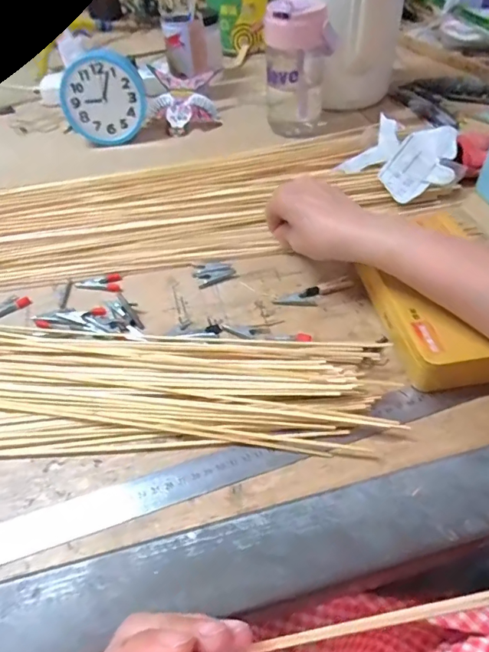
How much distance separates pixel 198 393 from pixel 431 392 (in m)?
0.19

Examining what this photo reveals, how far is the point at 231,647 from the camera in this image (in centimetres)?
17.0

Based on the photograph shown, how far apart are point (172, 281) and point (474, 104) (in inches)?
22.85

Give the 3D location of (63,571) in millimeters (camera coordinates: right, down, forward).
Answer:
(-119, 160, 296)

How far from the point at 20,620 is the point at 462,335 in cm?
36.4

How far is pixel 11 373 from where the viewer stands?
0.39 meters

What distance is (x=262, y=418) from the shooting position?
0.35m

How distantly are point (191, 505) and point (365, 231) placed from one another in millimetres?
255

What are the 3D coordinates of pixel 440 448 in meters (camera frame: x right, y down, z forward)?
(0.149, 0.093, 0.344)

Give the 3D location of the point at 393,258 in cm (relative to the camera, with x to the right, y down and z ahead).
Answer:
(12.0, -5.4, 36.5)

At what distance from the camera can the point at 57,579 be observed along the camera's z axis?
0.29 meters

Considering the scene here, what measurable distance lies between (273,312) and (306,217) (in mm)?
95

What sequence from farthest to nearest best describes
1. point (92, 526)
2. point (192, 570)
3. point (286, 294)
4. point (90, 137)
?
point (90, 137), point (286, 294), point (92, 526), point (192, 570)

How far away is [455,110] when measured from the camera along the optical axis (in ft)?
2.25

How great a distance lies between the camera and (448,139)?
1.841 feet

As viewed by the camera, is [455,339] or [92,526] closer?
[92,526]

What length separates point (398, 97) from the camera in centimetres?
73.5

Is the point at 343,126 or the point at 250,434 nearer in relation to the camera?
the point at 250,434

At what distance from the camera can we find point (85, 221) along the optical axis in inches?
20.46

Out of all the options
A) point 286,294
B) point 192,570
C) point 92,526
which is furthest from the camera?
point 286,294

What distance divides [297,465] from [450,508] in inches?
4.21

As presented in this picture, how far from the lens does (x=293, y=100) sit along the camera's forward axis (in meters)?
0.69
